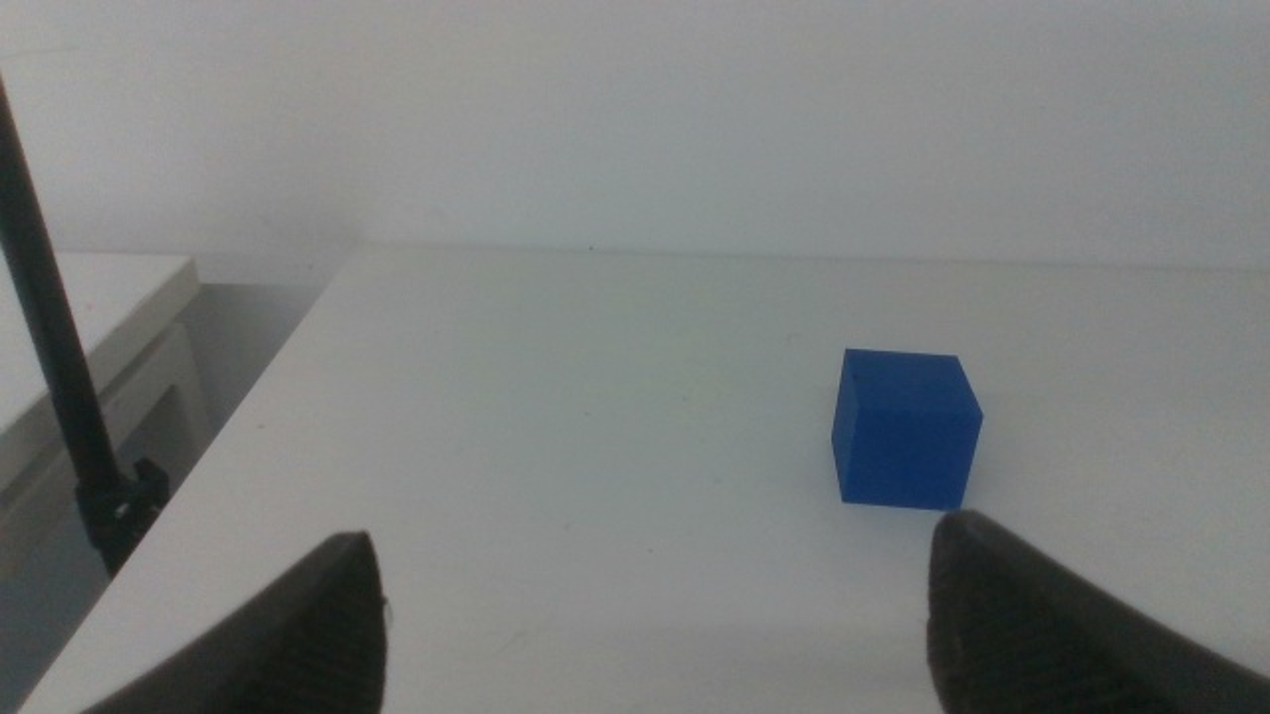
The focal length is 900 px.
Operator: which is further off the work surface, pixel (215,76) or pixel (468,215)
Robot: pixel (215,76)
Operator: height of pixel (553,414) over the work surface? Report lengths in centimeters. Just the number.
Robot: 0.0
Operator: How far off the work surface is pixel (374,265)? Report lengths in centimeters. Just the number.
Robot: 0.0
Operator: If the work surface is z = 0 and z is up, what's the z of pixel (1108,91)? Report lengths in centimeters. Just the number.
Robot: 11.9
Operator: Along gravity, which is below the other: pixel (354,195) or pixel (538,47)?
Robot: pixel (354,195)
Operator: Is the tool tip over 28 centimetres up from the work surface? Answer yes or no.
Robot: No.
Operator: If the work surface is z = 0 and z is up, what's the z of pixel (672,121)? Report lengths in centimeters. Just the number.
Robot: 9.5
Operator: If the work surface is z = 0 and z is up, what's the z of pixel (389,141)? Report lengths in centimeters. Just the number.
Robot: 7.7
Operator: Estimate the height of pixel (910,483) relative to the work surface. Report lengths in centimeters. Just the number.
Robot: 1.7
